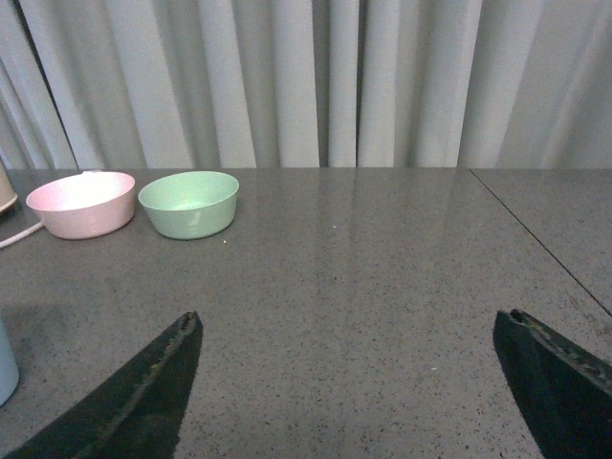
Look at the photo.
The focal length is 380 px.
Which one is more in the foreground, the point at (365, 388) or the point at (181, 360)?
point at (181, 360)
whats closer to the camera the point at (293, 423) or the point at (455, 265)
point at (293, 423)
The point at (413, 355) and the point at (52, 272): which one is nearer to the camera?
point at (413, 355)
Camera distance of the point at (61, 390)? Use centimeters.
26.9
